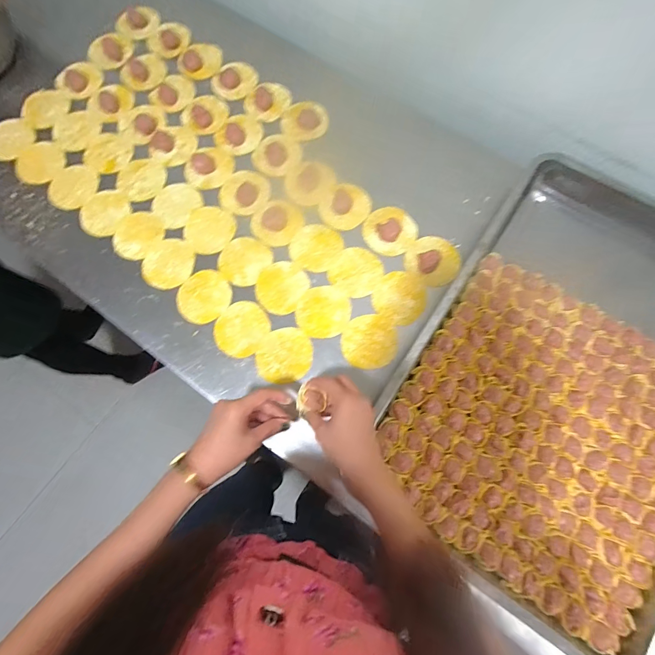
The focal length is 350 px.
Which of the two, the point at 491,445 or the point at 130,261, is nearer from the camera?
the point at 491,445

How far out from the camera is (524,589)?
1.350 feet

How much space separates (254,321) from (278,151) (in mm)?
300

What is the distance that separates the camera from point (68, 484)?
1223 millimetres

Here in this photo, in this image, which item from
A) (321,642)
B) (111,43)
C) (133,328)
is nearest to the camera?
(321,642)

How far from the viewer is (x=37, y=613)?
280 millimetres

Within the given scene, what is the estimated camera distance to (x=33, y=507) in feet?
3.92

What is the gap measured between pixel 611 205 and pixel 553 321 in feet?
0.89

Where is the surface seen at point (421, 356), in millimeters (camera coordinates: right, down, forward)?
(131, 41, 490)

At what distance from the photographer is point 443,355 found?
1.597ft

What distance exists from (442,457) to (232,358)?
32.1cm

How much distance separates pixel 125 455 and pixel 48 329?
582 mm

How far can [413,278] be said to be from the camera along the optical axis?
543 mm

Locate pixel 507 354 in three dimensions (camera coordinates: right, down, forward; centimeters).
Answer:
(24.9, 3.7, 48.6)

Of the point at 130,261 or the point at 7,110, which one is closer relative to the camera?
the point at 130,261

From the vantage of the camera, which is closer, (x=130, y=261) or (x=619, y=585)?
(x=619, y=585)

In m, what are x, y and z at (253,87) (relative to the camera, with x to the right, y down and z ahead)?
(-0.135, -0.440, 0.646)

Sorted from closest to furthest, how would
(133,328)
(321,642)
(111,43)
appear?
(321,642) < (133,328) < (111,43)

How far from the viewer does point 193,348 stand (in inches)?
20.75

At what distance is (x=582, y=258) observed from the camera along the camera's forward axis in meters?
0.61

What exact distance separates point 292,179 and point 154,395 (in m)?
1.03

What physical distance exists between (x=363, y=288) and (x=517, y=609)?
43.1 cm

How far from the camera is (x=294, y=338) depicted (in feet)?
1.74
